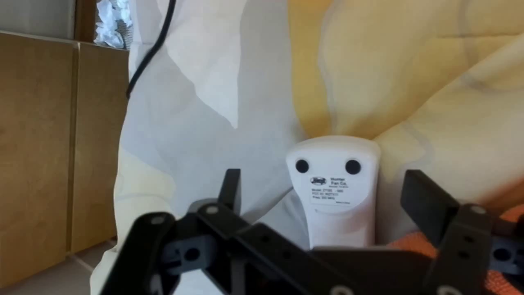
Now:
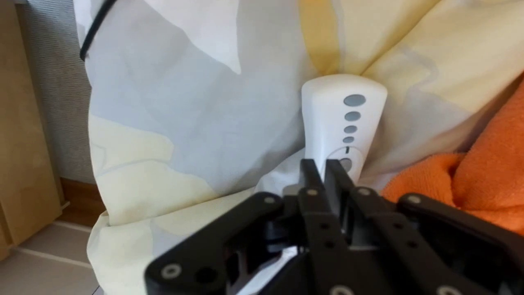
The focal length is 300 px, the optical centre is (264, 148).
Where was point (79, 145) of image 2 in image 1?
hidden
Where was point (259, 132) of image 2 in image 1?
[249, 187]
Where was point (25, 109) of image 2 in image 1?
[113, 137]
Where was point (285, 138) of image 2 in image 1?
[272, 198]
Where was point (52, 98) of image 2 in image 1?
hidden
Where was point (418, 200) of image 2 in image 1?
on the gripper
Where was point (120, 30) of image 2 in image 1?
[150, 79]
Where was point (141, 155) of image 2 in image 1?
[149, 189]
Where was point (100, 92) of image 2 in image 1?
[127, 127]
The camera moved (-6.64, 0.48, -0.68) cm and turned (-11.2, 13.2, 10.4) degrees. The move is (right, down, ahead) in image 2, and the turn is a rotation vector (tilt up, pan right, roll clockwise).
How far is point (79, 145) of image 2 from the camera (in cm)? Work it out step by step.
Match in image 1: hidden, so can't triangulate
Estimated depth ≈ 119.6 cm
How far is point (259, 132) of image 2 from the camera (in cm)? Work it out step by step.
Match in image 1: (249, 187)
Lens distortion: small
Without the rotation = (249, 187) rotated by (11.2, -13.2, -10.4) degrees = (180, 137)
Parallax in x = 180 - 259 = -79 px
Pixels from centre = 180 - 264 = -84 px
Depth = (focal length × move right - pixels from centre × move ahead) / parallax = (300 × (-6.64) - (-84) × (-0.68)) / (-79) = (-1992 - 57.12) / (-79) = -2049.12 / (-79) = 25.9 cm
